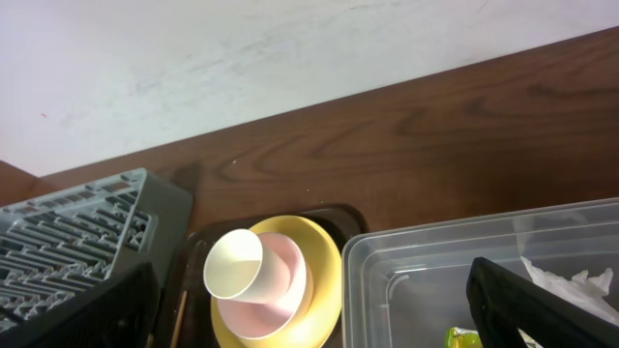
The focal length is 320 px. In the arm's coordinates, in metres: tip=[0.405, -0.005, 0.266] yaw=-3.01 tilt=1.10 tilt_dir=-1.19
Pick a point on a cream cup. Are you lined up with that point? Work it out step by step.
Cream cup: pixel (237, 266)
Where the gripper would land, going straight down: below the image
Offset right in the image ≈ -0.174 m
Offset up in the image ≈ 0.087 m
Image right, in the arm's axes = (cos(yaw), sin(yaw)) = (cos(-3.01), sin(-3.01)) = (-0.991, -0.131)
Image up, in the arm's axes = (-sin(yaw), cos(yaw)) = (0.131, -0.991)
Move = offset right · image right + offset up · image up = -0.174 · (-0.991, -0.131) + 0.087 · (0.131, -0.991) = (0.184, -0.063) m
New position = tip + move = (0.405, -0.005) + (0.184, -0.063) = (0.589, -0.068) m
Distance to move = √(0.184² + (-0.063)²) = 0.194 m
Lined up (within 0.02 m)? 0.194 ≥ 0.02, so no
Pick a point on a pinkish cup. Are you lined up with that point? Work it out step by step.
Pinkish cup: pixel (294, 286)
Where the gripper would land, going straight down: below the image
Offset right in the image ≈ -0.132 m
Offset up in the image ≈ 0.074 m
Image right, in the arm's axes = (cos(yaw), sin(yaw)) = (cos(-3.01), sin(-3.01)) = (-0.991, -0.131)
Image up, in the arm's axes = (-sin(yaw), cos(yaw)) = (0.131, -0.991)
Move = offset right · image right + offset up · image up = -0.132 · (-0.991, -0.131) + 0.074 · (0.131, -0.991) = (0.141, -0.056) m
New position = tip + move = (0.405, -0.005) + (0.141, -0.056) = (0.546, -0.061) m
Distance to move = √(0.141² + (-0.056)²) = 0.152 m
Lined up (within 0.02 m)? 0.152 ≥ 0.02, so no
